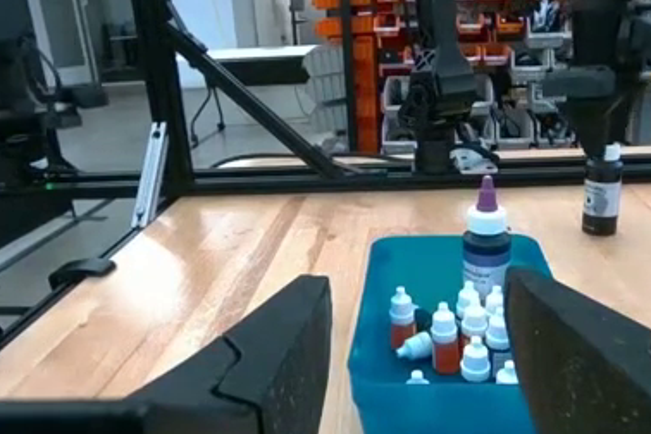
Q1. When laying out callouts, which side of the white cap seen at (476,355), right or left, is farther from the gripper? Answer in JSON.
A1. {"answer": "right"}

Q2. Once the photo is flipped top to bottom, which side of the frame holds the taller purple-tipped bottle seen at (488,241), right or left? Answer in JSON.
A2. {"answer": "right"}

